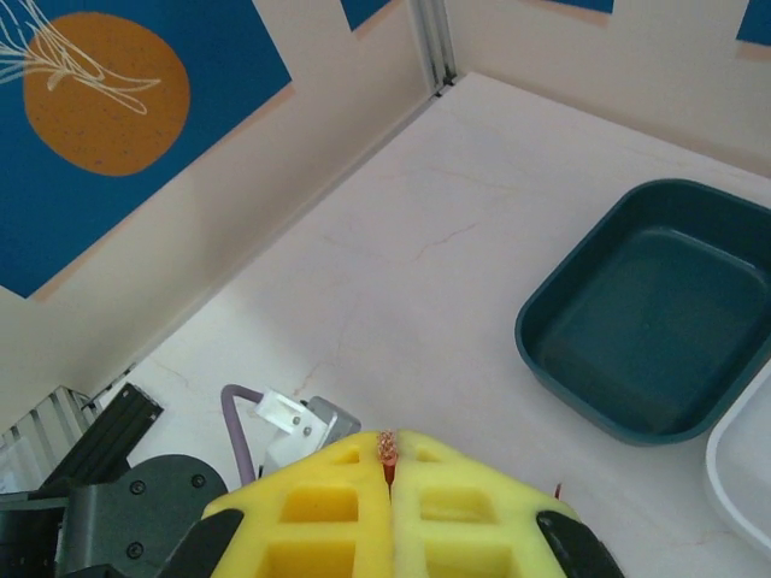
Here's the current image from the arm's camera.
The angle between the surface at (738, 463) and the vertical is 87°.
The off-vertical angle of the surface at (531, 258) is 90°.
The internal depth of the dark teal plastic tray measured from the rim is 6.2 cm.
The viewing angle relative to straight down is 35°.
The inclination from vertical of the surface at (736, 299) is 89°.
